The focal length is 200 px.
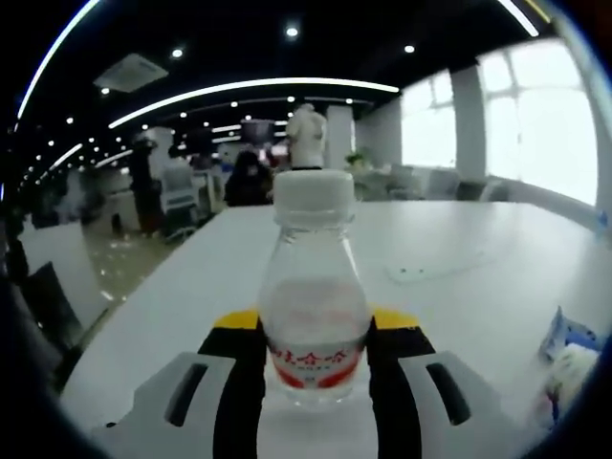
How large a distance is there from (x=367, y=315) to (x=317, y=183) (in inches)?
2.46

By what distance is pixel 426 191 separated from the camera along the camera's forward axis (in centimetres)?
209.5

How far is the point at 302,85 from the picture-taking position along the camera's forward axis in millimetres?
3971

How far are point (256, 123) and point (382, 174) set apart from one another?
207.8cm

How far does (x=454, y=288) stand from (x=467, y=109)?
3165mm

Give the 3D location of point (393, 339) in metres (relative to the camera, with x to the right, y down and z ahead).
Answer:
(0.034, 0.049, 0.071)

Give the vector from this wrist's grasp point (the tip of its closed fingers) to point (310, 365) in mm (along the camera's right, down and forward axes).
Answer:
(1, 15, -46)

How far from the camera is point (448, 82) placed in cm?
212.9

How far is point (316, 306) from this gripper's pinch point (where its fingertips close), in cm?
5.1

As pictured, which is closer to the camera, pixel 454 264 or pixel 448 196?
pixel 454 264

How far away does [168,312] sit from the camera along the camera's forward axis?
0.213m

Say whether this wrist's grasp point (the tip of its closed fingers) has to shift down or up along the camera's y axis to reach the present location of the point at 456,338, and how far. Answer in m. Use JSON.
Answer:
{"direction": "down", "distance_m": 0.081}

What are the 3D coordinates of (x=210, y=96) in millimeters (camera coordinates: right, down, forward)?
(-2461, -3065, 3674)

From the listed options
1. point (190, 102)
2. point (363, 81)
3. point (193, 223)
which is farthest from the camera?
point (190, 102)

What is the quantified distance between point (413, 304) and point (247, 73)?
4441 mm

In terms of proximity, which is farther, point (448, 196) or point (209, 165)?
point (209, 165)

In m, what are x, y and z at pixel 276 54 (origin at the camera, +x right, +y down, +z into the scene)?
(-0.655, -2.992, 2.611)

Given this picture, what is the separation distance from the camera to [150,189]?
86.82 inches

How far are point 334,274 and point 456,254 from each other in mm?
413

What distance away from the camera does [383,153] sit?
483.8 centimetres

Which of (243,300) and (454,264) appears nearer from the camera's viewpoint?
(243,300)

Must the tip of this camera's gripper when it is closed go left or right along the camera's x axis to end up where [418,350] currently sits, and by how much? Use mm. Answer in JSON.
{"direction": "right", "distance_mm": 44}

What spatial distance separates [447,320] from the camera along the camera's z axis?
195mm

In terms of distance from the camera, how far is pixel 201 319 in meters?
0.212

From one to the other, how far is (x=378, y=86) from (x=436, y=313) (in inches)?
176.17

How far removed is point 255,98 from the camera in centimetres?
430.5

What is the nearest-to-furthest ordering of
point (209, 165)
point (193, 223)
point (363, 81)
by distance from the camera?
point (193, 223), point (209, 165), point (363, 81)
